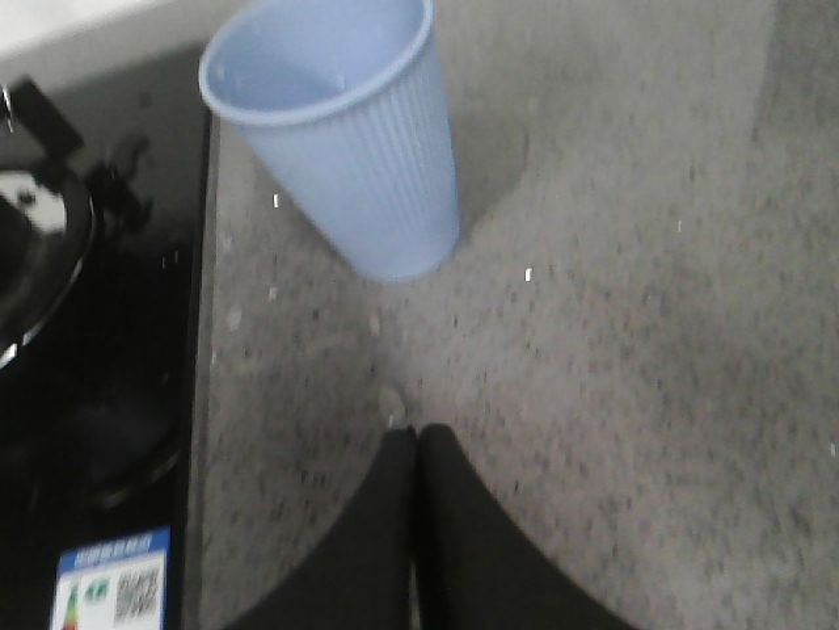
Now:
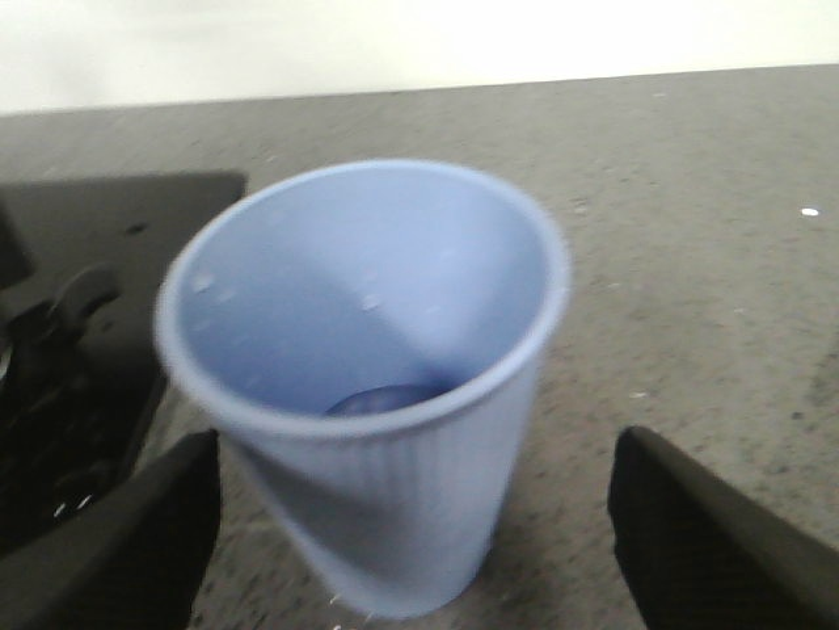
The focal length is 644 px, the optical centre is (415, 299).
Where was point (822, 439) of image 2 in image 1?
[677, 84]
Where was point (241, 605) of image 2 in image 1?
[303, 277]
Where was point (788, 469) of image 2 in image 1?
[651, 110]
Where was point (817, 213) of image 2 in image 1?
out of view
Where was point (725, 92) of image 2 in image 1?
out of view
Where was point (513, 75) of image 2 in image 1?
out of view
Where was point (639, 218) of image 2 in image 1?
out of view
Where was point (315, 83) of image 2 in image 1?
out of view
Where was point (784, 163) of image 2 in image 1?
out of view
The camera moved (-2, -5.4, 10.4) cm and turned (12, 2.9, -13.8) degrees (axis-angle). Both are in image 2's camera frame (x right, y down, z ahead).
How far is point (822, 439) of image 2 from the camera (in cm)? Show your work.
Same point in image 1: (677, 84)
Lens distortion: small
Without the rotation = (677, 84) rotated by (-12, -2.9, 13.8) degrees = (657, 288)
Shift in x = 657 − 822 = -165 px
Pixels from centre = 657 − 415 = 242 px
Depth = (focal length × move right − pixels from centre × move ahead) ÷ shift = (644 × (-2) − 242 × 10.4) ÷ (-165) = (-1288 − 2516.8) ÷ (-165) = -3804.8 ÷ (-165) = 23.1 cm
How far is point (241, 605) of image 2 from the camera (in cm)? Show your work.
Same point in image 1: (303, 277)
Lens distortion: small
Without the rotation = (303, 277) rotated by (-12, -2.9, 13.8) degrees = (260, 381)
Shift in y = 381 − 605 = -224 px
Pixels from centre = 381 − 299 = 82 px
Depth = (focal length × move down − pixels from centre × move ahead) ÷ shift = (644 × (-5.4) − 82 × 10.4) ÷ (-224) = (-3477.6 − 852.8) ÷ (-224) = -4330.4 ÷ (-224) = 19.3 cm
